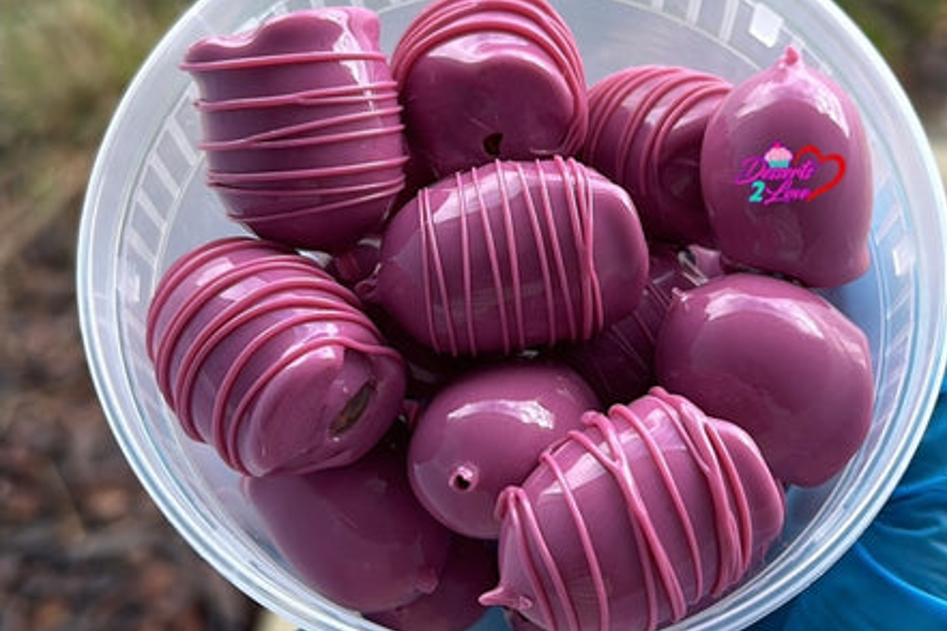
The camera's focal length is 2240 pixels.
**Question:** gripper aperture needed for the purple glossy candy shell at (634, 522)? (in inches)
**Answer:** In reality, the purple glossy candy shell at (634, 522) is 1.0 inches wide.

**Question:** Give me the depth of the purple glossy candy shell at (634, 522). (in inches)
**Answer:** The photo places the purple glossy candy shell at (634, 522) at a depth of 10.5 inches.

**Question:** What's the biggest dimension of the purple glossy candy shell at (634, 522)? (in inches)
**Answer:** End to end, the purple glossy candy shell at (634, 522) spans about 1.5 inches.

